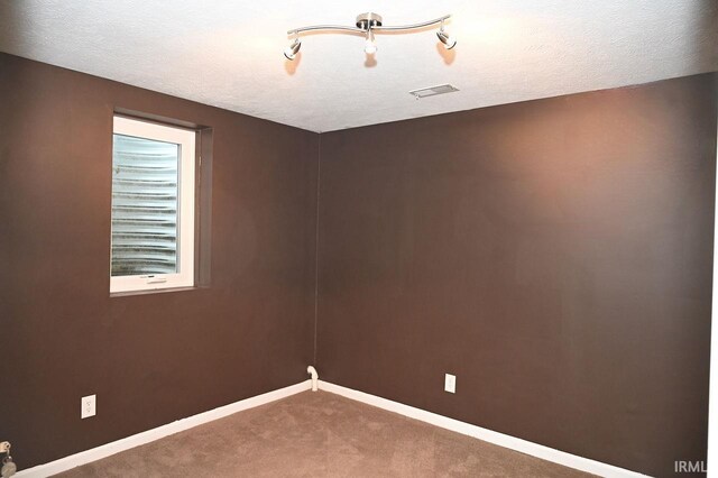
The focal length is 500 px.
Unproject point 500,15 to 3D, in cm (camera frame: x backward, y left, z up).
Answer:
(-193, -54, 86)

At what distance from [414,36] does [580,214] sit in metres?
1.47

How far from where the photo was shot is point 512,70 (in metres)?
2.54

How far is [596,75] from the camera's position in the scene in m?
2.59

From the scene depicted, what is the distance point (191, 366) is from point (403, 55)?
93.0 inches

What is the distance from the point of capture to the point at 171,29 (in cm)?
212

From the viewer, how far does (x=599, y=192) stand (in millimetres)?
2828

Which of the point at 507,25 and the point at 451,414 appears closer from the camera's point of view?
the point at 507,25

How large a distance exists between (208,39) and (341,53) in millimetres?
599

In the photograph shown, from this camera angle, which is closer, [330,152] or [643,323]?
[643,323]

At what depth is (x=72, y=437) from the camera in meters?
2.75

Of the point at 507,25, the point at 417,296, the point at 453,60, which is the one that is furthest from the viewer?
the point at 417,296

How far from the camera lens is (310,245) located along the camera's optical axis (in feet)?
13.6

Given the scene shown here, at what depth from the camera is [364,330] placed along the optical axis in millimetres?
3887

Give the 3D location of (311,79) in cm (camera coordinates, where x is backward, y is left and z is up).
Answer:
(-274, 26, 87)

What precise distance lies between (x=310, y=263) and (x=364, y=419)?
130cm

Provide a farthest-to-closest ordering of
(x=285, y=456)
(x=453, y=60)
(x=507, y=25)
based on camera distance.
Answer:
(x=285, y=456)
(x=453, y=60)
(x=507, y=25)

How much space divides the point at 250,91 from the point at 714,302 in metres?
2.62

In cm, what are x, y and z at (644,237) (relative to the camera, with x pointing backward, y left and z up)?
(-268, -152, 1)

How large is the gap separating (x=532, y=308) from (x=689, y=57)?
153 cm

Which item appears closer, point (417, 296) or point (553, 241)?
point (553, 241)

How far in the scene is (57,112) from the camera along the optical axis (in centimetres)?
267

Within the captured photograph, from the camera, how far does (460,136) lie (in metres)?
3.39
